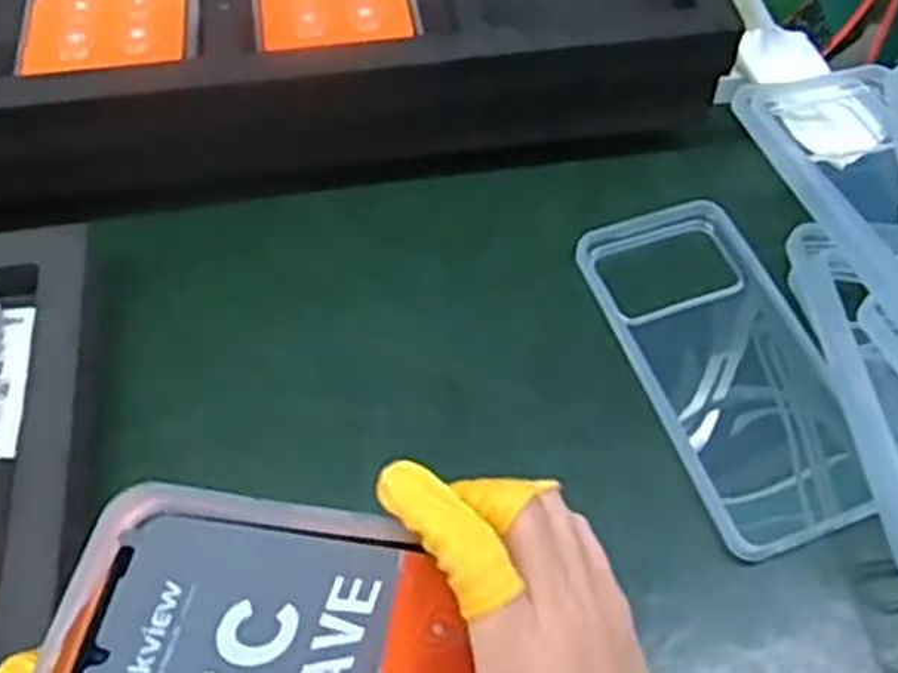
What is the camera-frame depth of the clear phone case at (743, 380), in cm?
42.8
